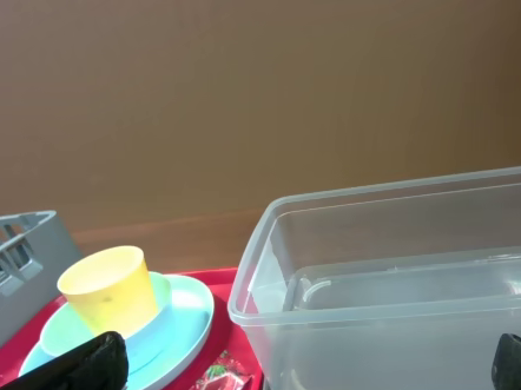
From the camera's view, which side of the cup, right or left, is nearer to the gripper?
right

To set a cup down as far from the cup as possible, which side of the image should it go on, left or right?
right

